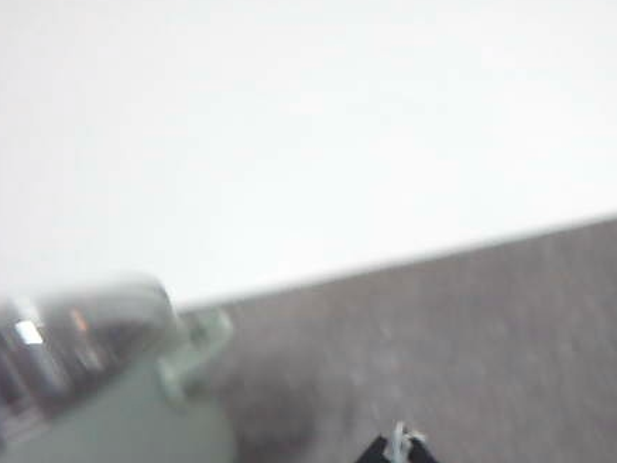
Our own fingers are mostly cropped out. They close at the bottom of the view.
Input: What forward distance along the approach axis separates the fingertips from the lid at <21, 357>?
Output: 11.2 inches or so.
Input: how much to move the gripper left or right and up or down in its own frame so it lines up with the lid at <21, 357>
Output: Move the gripper 10.2 inches left and 4.2 inches down.
